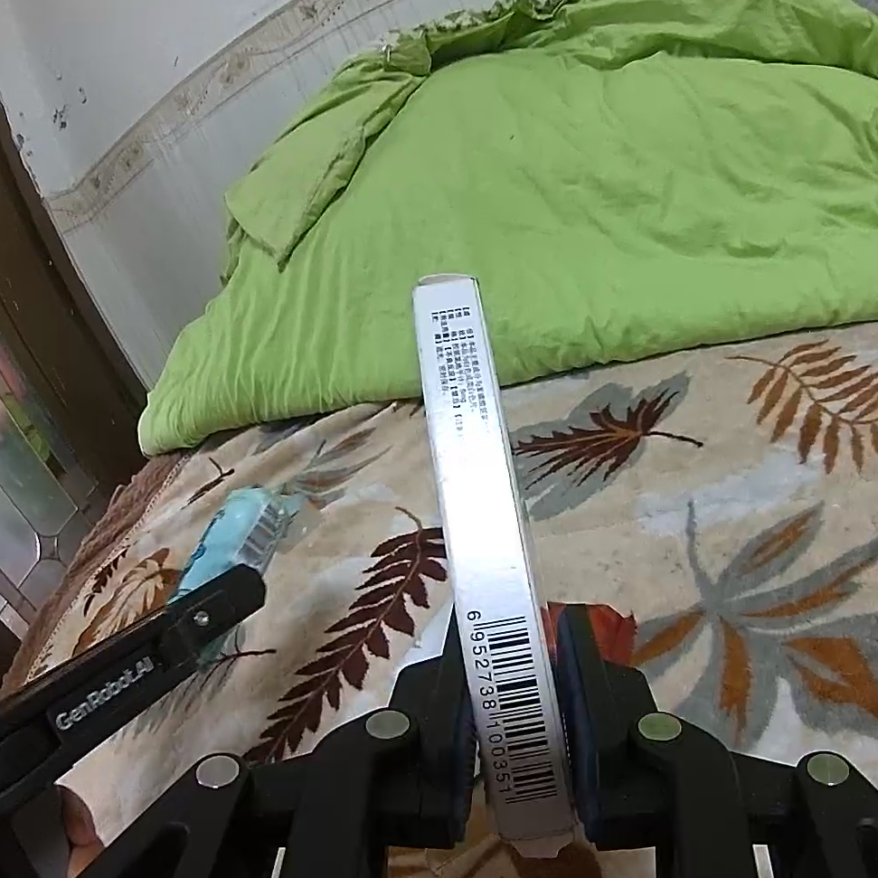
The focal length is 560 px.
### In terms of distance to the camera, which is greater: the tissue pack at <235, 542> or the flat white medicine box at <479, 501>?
The tissue pack.

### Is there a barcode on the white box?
Yes, a barcode is printed near the lower end of the white box.

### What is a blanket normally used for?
It is normally used to cover someone and keep them warm in bed.

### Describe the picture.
A black gripper holds a slim white box upright over a leaf-patterned bed cover, with a blue packet to the left and green bedding behind.

